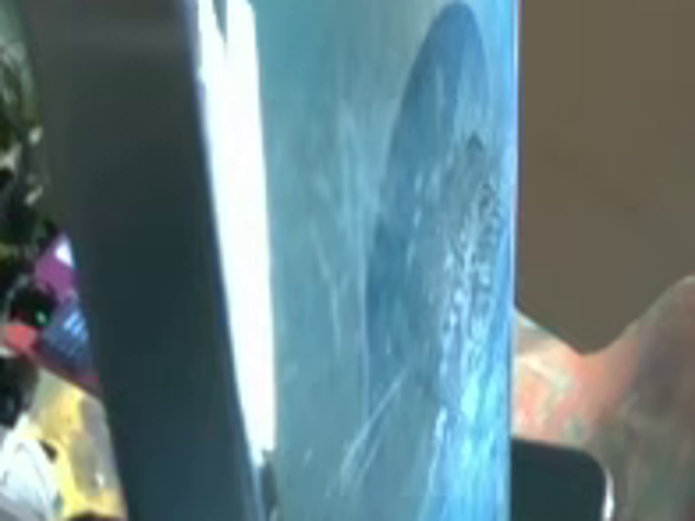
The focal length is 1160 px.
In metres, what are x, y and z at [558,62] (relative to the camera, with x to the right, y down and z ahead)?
(0.178, -0.167, 0.942)

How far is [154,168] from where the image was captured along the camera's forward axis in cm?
4.9

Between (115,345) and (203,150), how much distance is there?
11 mm

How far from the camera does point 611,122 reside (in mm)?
963

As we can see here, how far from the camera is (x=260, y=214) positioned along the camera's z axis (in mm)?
55

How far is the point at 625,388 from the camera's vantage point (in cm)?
318.2

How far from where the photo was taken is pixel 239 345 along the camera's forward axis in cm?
5.4

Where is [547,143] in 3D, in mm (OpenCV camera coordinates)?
(176, -102, 985)

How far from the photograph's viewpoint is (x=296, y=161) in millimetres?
58

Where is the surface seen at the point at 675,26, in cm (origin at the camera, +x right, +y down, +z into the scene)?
(26.9, -19.2, 90.4)

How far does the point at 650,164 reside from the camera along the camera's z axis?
98.1 centimetres

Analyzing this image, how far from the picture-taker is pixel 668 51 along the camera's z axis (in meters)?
0.917

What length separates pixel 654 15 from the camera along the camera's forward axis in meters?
0.902
